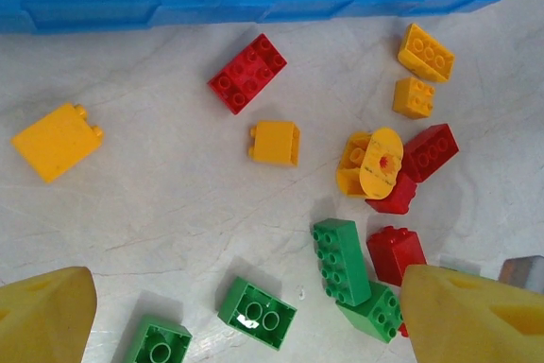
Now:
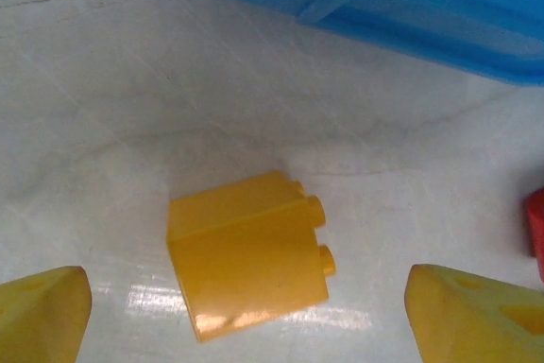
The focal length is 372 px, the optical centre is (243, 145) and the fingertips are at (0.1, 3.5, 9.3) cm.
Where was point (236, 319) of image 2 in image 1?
[60, 166]
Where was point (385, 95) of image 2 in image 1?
[109, 57]
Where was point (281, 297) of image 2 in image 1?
[78, 149]
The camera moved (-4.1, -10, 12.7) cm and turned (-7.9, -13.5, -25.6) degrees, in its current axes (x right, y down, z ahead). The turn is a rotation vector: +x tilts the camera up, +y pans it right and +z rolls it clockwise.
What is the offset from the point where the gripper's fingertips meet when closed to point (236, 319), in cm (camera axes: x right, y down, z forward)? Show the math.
In image 1: (60, 166)
Lens distortion: small
Without the rotation = (60, 166) rotated by (7.9, 13.5, 25.6) degrees = (174, 59)
Disparity in y = 59 - 319 = -260 px
Pixels from centre = 59 - 145 = -86 px
Depth = (focal length × move down - pixels from centre × move ahead) / disparity = (372 × (-10) - (-86) × 12.7) / (-260) = (-3720 - (-1092.2)) / (-260) = -2627.8 / (-260) = 10.1 cm
Right of the camera = (x - centre x) × depth / focal length = (236 - 243) × 10.1 / 372 = -0.2 cm
Down from the camera = (y - centre y) × depth / focal length = (319 - 145) × 10.1 / 372 = 4.7 cm
Offset = (right, down, depth) - fingertips = (-0.2, 4.7, 10.1) - (0.1, 3.5, 9.3) = (-0.3, 1.2, 0.8) cm
Between the fingers? maybe
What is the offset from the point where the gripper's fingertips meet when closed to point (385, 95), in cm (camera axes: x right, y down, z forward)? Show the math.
In image 1: (109, 57)
Lens distortion: small
Without the rotation = (109, 57) rotated by (7.9, 13.5, 25.6) degrees = (257, -24)
Disparity in x = 257 - 385 = -128 px
Pixels from centre = 257 - 243 = 14 px
Depth = (focal length × move right - pixels from centre × move ahead) / disparity = (372 × (-4.1) - 14 × 12.7) / (-128) = (-1525.2 - 177.8) / (-128) = -1703 / (-128) = 13.3 cm
Right of the camera = (x - centre x) × depth / focal length = (385 - 243) × 13.3 / 372 = 5.1 cm
Down from the camera = (y - centre y) × depth / focal length = (95 - 145) × 13.3 / 372 = -1.8 cm
Offset = (right, down, depth) - fingertips = (5.1, -1.8, 13.3) - (0.1, 3.5, 9.3) = (5.0, -5.3, 4.0) cm
Between the fingers? no
